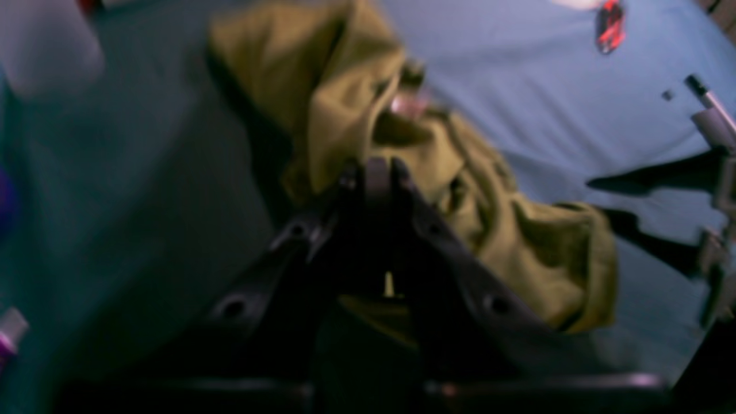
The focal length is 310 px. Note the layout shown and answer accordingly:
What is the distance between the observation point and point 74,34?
249 mm

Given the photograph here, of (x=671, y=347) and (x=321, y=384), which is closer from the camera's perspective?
(x=321, y=384)

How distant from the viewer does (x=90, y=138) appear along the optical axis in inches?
9.32

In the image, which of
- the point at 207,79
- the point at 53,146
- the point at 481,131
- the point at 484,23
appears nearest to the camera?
the point at 53,146

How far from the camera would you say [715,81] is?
1.786ft

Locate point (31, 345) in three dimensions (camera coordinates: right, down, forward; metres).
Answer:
(-0.198, 0.078, 0.176)

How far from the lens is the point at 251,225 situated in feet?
0.77

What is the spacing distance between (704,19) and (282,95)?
1.00 metres

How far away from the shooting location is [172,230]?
221 mm

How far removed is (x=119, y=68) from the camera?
270 mm

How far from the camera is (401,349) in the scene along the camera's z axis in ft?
0.72

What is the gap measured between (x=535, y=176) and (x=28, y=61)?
44.8cm

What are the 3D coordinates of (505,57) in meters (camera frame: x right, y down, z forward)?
(0.176, -0.205, 0.417)

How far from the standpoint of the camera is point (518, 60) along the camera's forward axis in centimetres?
42.1

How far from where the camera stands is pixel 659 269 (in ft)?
1.00

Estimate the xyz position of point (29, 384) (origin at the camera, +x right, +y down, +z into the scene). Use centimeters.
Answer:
(-19.1, 9.7, 16.8)

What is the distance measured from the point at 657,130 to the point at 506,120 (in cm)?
24.4

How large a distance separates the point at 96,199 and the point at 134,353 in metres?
0.11

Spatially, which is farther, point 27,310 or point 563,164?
point 563,164

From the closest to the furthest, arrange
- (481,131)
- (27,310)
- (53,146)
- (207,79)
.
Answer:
(27,310) → (53,146) → (207,79) → (481,131)

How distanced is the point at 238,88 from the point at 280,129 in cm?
6.0

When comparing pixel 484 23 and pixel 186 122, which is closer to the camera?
pixel 186 122

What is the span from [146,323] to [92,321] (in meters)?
0.03
